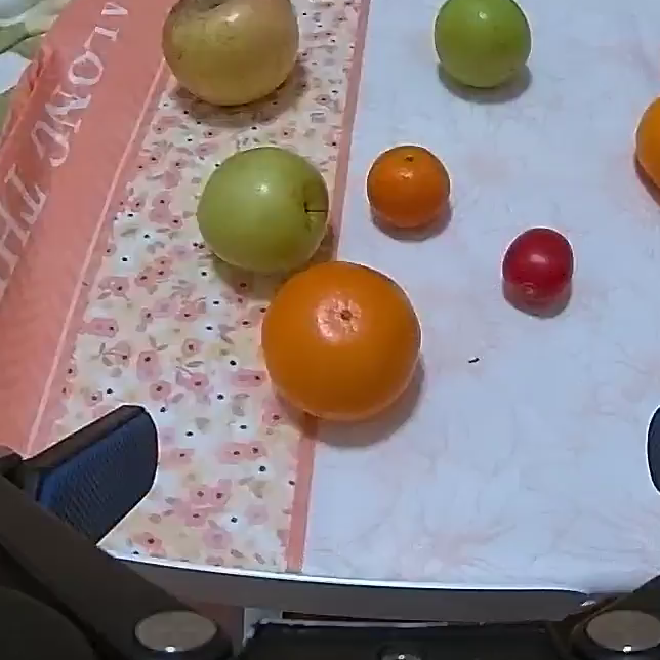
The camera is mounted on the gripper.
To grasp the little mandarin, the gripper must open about 3.7 centimeters.
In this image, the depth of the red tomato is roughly 31.4 centimeters.
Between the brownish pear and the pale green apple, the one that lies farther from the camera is the brownish pear.
